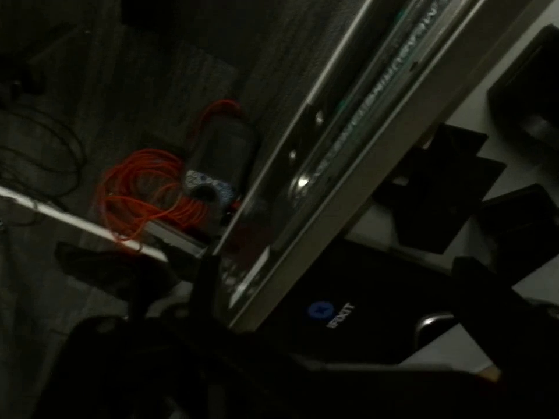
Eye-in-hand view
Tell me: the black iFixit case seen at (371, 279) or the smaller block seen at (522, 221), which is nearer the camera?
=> smaller block
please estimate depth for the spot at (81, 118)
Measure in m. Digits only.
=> 1.23
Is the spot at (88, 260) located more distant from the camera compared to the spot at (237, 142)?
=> Yes.
